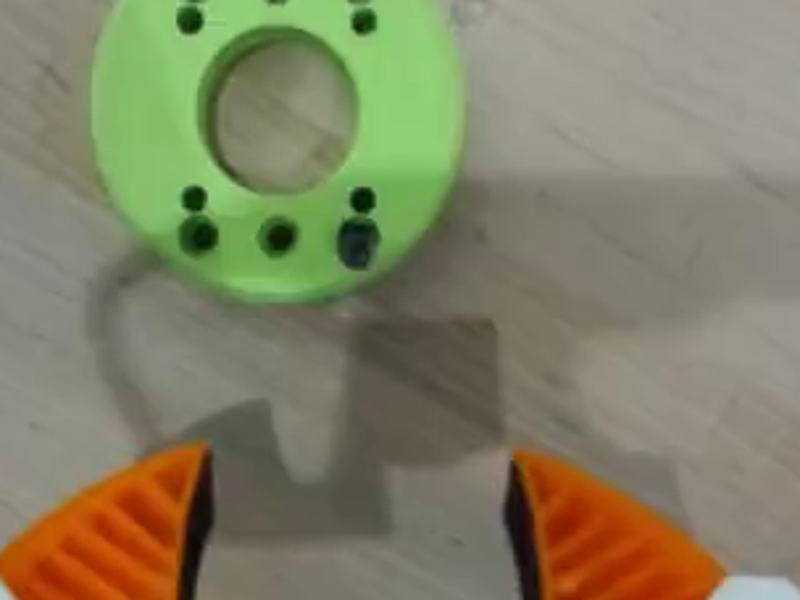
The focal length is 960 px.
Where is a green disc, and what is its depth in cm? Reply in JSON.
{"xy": [280, 248], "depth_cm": 23.8}
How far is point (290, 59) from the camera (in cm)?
23.9
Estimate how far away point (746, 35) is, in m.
0.239
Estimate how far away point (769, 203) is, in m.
0.247
